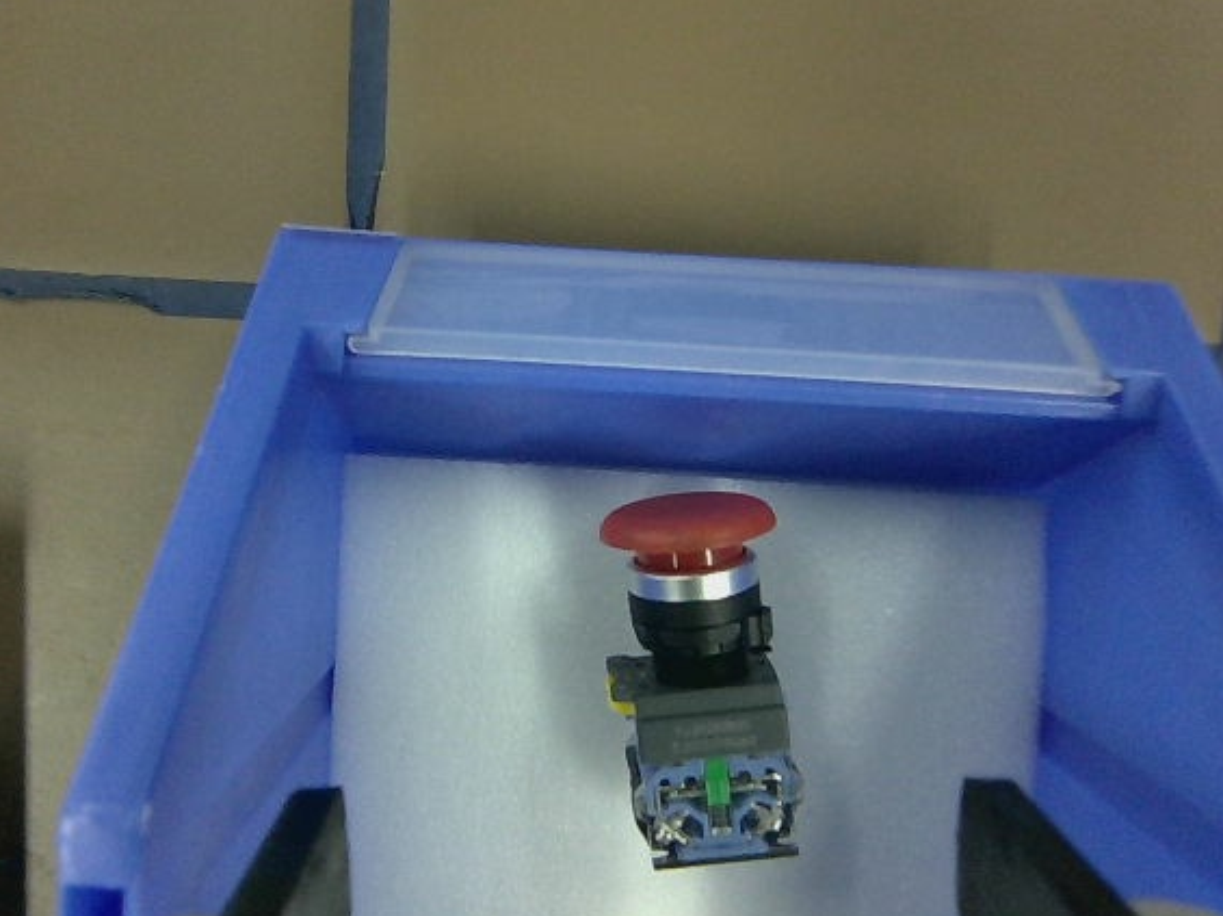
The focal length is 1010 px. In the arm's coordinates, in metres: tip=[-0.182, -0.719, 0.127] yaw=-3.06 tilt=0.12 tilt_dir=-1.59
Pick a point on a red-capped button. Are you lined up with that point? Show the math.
Red-capped button: pixel (691, 531)
Going straight down, the gripper lands at: (625, 712)
Gap right in the picture ≈ 0.015 m
Gap up in the picture ≈ 0.039 m
Picture right, in the arm's axes = (cos(yaw), sin(yaw)) = (cos(-3.06), sin(-3.06)) = (-0.997, -0.082)
Picture up, in the arm's axes = (-sin(yaw), cos(yaw)) = (0.082, -0.997)
Move = gap right × picture right + gap up × picture up = 0.015 × (-0.997, -0.082) + 0.039 × (0.082, -0.997) = (-0.012, -0.040) m
Target = tip + move = (-0.182, -0.719) + (-0.012, -0.040) = (-0.194, -0.759) m
Length of the move = √((-0.012)² + (-0.040)²) = 0.042 m
Lined up (within 0.02 m)? 0.042 ≥ 0.02, so no
